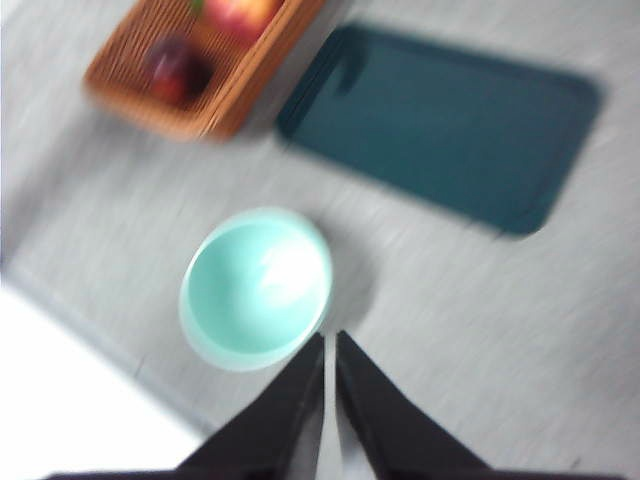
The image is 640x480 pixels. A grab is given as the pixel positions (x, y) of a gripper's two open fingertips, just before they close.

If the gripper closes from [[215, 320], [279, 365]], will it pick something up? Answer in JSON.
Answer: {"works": false, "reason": "too_narrow"}

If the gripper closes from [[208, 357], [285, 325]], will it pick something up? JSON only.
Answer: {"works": false, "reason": "slips"}

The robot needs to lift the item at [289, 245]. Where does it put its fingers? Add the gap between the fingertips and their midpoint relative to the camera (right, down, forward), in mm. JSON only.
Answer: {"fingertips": [[221, 371], [258, 310]], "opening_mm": 55, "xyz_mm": [-71, 82, 362]}

